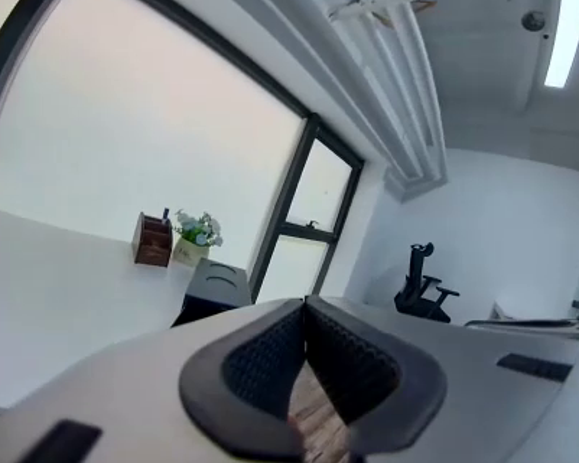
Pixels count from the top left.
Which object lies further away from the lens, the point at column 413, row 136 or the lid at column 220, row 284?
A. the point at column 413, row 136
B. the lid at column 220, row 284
A. the point at column 413, row 136
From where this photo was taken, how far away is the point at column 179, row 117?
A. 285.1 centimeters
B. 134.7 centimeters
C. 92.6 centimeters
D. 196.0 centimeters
C. 92.6 centimeters
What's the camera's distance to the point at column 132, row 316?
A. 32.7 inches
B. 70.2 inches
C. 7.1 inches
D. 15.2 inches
D. 15.2 inches
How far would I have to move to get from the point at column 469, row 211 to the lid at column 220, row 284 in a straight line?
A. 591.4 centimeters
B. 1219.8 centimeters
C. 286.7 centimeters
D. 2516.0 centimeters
C. 286.7 centimeters
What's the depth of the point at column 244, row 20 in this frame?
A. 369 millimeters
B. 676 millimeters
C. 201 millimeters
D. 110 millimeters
B. 676 millimeters
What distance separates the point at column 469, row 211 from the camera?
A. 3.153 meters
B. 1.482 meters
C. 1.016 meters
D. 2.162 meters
D. 2.162 meters
